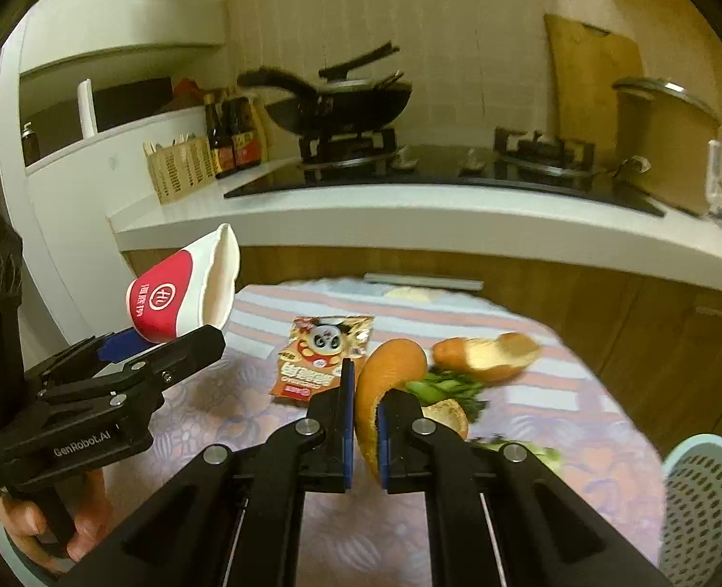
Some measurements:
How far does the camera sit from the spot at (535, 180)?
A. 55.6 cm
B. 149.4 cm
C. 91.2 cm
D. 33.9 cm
D
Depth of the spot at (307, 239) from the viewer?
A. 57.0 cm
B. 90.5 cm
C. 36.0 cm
C
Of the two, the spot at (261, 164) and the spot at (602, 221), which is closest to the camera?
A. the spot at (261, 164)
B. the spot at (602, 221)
B
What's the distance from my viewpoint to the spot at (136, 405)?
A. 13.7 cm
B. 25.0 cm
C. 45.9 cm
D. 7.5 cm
D
